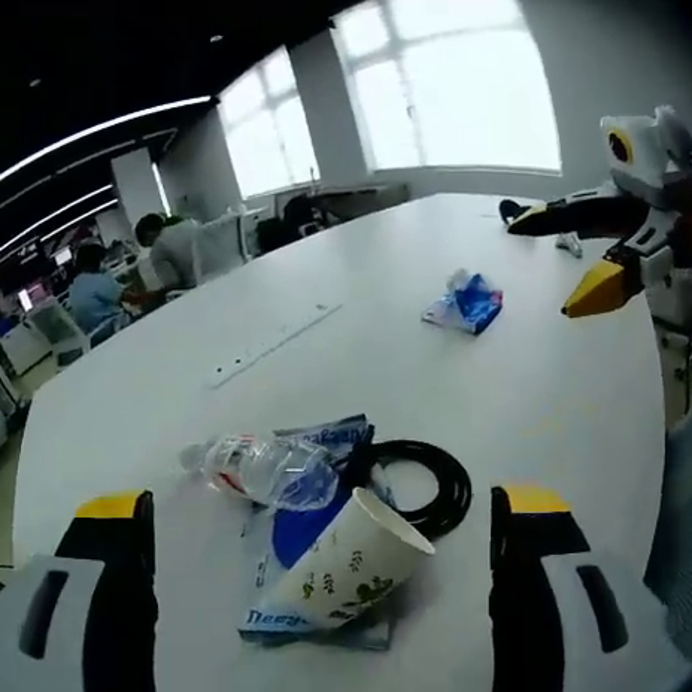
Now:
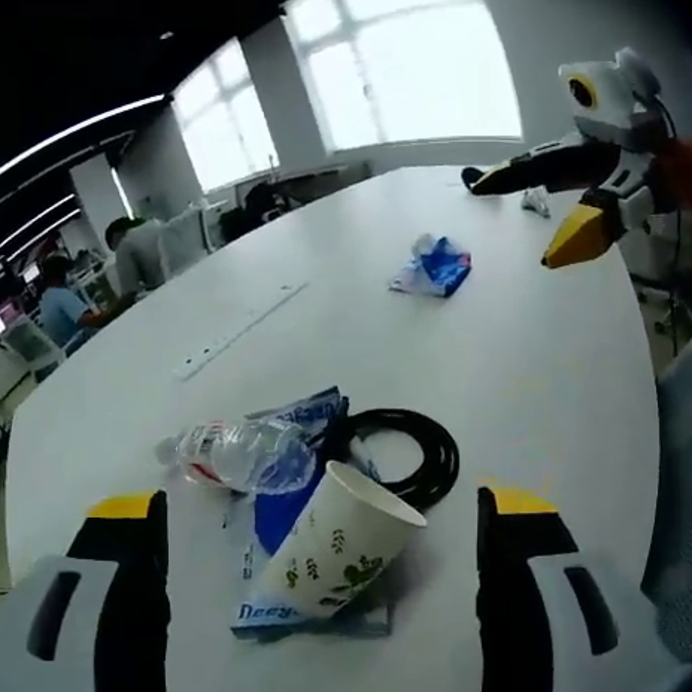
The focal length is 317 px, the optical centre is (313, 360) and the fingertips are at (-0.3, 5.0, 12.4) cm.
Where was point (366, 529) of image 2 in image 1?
[382, 553]
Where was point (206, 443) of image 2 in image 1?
[235, 455]
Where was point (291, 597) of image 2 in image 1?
[304, 607]
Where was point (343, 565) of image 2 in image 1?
[357, 583]
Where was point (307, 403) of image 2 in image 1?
[334, 427]
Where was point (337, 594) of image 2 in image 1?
[347, 608]
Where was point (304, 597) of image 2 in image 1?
[317, 608]
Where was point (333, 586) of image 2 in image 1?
[345, 601]
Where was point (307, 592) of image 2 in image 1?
[320, 605]
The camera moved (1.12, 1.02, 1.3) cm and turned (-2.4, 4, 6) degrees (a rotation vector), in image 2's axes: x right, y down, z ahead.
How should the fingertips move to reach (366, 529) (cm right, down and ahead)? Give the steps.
In image 1: (382, 553)
Lens distortion: too large to triangulate
Depth ≈ 13.2 cm
Right of the camera ≈ 2.5 cm
Down from the camera ≈ 7.9 cm
Offset = (right, down, depth) - fingertips = (2.5, 7.9, 13.2) - (-0.3, 5.0, 12.4) = (2.8, 2.9, 0.8) cm
Between the fingers? no
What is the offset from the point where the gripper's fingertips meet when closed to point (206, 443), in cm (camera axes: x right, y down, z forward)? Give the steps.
In image 1: (235, 455)
Lens distortion: too large to triangulate
Depth ≈ 24.3 cm
Right of the camera ≈ -8.8 cm
Down from the camera ≈ 6.8 cm
Offset = (right, down, depth) - fingertips = (-8.8, 6.8, 24.3) - (-0.3, 5.0, 12.4) = (-8.5, 1.8, 11.9) cm
Between the fingers? no
